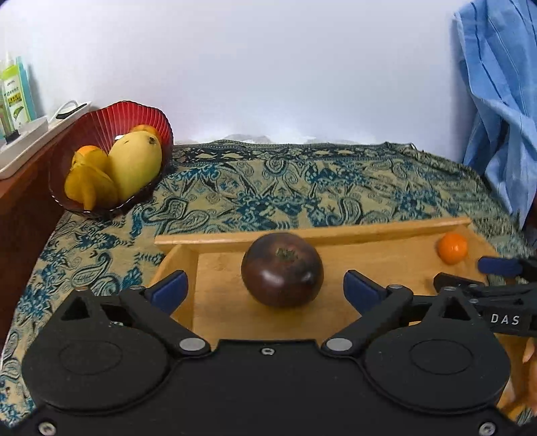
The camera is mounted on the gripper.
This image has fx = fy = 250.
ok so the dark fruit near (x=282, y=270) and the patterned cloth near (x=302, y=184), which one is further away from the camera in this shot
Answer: The patterned cloth.
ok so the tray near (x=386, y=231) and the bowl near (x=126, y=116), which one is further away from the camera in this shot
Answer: The bowl.
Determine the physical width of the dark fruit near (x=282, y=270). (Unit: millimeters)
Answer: 65 mm.
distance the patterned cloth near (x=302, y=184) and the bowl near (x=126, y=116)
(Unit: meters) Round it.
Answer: 0.33 m.
